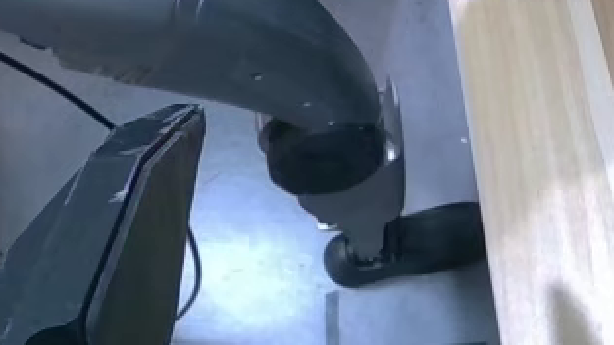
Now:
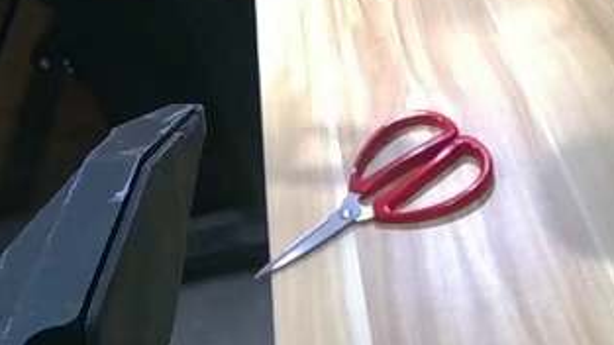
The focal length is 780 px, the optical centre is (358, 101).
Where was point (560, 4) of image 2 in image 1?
out of view
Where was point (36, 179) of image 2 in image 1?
out of view
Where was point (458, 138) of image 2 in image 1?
out of view
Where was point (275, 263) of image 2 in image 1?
out of view
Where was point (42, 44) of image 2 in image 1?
out of view
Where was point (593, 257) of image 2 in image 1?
out of view
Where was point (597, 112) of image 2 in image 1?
out of view
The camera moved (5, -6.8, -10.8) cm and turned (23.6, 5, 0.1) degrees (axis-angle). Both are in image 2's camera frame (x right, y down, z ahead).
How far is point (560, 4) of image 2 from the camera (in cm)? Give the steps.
In image 1: out of view, so can't triangulate
Estimated depth ≈ 61.6 cm
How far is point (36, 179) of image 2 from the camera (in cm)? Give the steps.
In image 1: out of view, so can't triangulate
Estimated depth ≈ 144.7 cm
